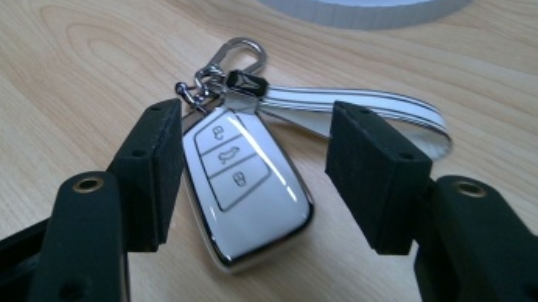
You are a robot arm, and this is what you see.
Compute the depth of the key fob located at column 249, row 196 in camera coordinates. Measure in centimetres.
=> 11.9 centimetres
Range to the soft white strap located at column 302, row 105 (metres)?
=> 0.134 metres
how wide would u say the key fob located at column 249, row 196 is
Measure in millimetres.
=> 38 millimetres
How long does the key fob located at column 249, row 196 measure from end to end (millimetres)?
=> 56 millimetres
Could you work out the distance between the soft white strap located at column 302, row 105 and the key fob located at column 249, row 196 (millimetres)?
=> 42 millimetres
